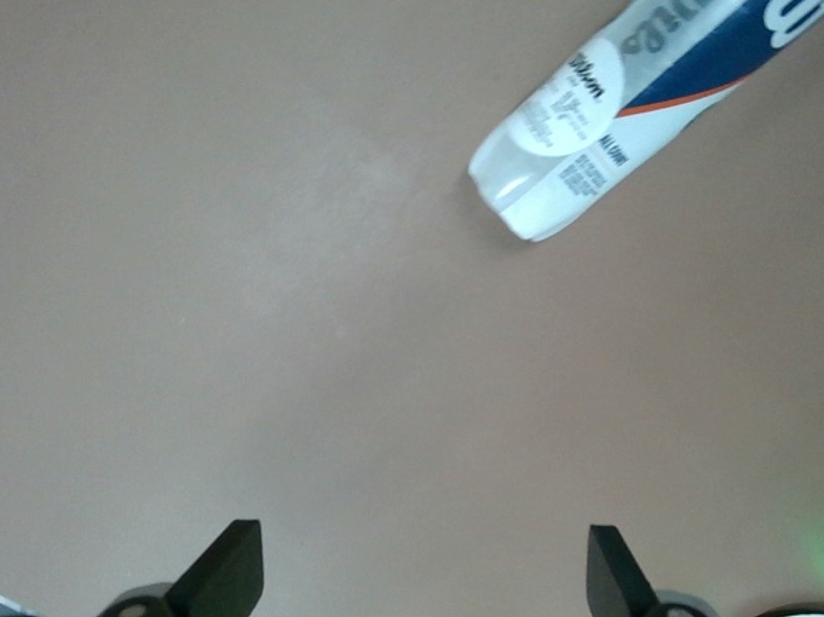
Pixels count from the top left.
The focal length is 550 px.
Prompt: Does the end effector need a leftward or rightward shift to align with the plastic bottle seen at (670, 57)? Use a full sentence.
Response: For alignment with the plastic bottle, the direction of travel is right.

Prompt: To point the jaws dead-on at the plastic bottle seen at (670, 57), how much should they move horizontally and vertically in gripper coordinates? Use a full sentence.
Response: The in-plane displacement from the gripper axis to the plastic bottle seen at (670, 57) amounts to 11.6 centimeters right and 19.8 centimeters up.

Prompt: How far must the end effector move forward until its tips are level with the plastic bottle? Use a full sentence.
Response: Depth-wise, along the approach, the plastic bottle lies in front of the fingers by 13.1 centimeters.

